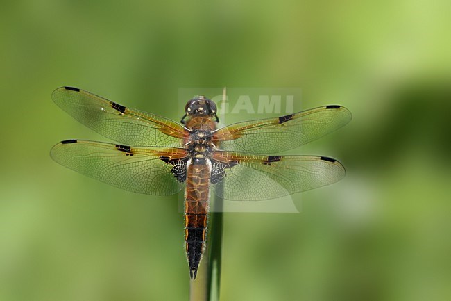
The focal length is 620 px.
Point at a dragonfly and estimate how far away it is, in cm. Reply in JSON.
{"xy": [198, 155], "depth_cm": 15.2}
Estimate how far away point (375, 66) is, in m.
0.158
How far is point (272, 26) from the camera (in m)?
0.170
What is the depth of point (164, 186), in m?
0.150
